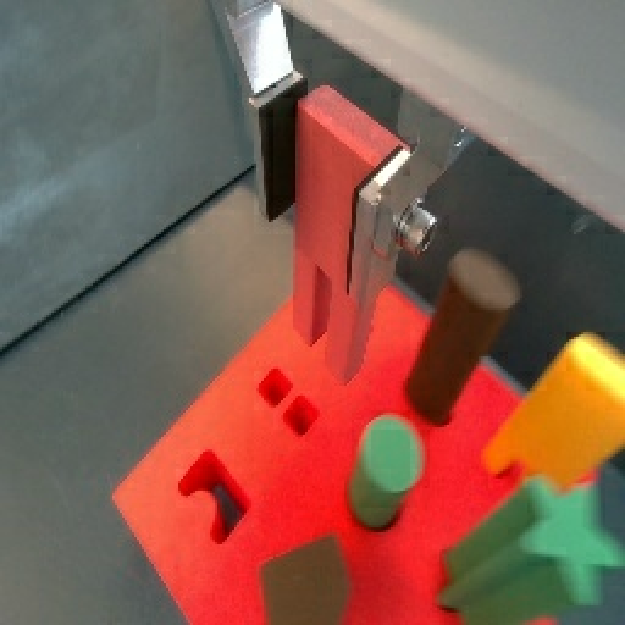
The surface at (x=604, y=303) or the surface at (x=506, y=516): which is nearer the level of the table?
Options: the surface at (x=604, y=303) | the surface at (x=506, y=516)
the surface at (x=604, y=303)
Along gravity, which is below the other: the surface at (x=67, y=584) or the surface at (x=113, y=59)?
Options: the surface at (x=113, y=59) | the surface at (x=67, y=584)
the surface at (x=67, y=584)
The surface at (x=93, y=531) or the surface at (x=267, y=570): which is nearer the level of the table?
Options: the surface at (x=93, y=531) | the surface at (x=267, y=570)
the surface at (x=93, y=531)
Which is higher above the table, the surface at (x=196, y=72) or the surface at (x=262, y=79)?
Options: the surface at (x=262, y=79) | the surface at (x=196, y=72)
the surface at (x=262, y=79)
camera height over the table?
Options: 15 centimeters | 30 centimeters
30 centimeters
